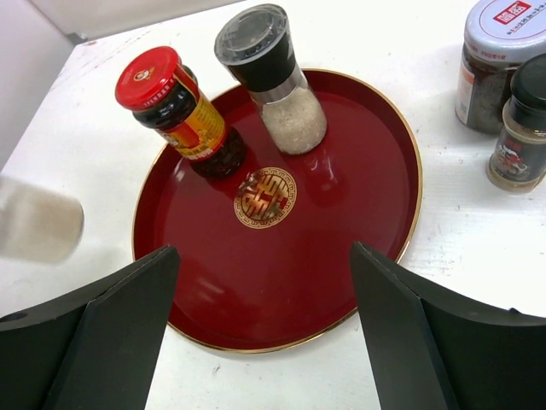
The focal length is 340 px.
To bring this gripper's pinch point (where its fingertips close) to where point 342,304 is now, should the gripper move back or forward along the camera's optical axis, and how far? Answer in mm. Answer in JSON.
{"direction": "forward", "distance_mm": 122}

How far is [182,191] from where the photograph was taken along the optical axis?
39.7cm

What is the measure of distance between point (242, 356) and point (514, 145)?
0.264m

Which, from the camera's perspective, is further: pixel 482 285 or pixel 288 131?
pixel 288 131

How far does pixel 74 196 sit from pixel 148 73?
0.288 m

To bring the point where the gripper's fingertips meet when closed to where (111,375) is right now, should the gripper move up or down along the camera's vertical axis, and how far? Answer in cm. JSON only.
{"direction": "down", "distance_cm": 2.5}

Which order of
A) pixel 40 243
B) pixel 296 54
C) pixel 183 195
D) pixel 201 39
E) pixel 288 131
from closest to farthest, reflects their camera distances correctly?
pixel 40 243
pixel 288 131
pixel 183 195
pixel 296 54
pixel 201 39

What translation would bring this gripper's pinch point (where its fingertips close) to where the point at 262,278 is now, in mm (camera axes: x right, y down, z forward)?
(-6, 46, 162)

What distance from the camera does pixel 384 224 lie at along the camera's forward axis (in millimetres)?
288

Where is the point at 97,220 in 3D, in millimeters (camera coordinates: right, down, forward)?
(-233, 17, 438)

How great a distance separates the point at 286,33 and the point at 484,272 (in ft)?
0.757

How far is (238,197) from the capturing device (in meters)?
0.362

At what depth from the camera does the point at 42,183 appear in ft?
1.739

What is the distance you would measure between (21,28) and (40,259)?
651 mm

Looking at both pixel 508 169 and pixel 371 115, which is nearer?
pixel 508 169

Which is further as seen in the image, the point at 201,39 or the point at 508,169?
the point at 201,39

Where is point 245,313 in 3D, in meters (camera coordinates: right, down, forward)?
(-0.026, 0.095, 0.302)

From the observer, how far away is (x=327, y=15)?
1.440ft

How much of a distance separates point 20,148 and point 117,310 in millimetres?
680

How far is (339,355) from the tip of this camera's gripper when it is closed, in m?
0.159

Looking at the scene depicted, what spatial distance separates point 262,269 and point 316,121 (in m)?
0.152

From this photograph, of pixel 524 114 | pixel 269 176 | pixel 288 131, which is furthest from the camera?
pixel 269 176

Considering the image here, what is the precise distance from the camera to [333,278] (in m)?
0.285

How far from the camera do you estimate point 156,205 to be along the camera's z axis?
1.298 ft

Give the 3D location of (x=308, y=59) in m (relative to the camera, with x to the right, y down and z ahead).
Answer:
(0.042, -0.185, 0.417)

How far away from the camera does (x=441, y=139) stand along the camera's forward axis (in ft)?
1.003

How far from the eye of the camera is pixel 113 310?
0.089 m
